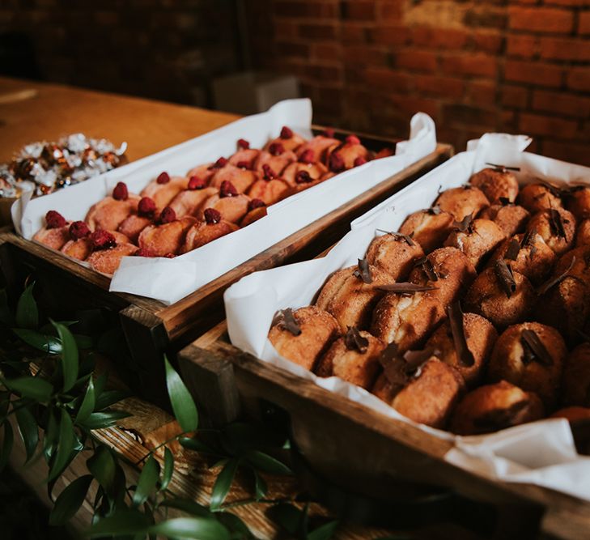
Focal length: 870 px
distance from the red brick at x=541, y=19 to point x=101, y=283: 1.83m
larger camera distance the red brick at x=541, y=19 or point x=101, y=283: the red brick at x=541, y=19
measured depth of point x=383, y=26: 3.25m
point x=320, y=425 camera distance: 1.22m
